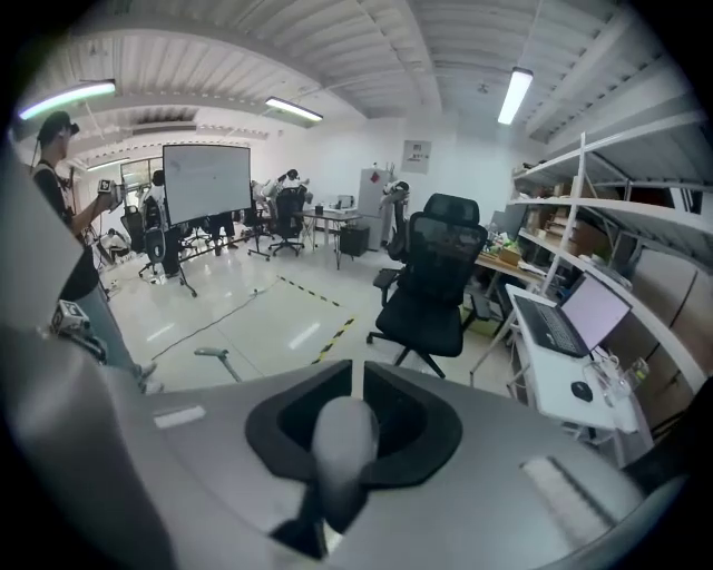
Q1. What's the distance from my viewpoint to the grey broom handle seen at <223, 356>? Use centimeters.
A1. 41.3 cm.

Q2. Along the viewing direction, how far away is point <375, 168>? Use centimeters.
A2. 263.2 cm.

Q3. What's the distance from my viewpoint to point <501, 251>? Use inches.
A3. 49.3 in.

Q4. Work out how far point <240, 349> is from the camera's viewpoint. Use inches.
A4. 43.7 in.

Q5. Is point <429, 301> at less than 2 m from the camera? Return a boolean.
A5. True

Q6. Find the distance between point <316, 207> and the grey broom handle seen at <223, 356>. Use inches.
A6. 92.8 in.

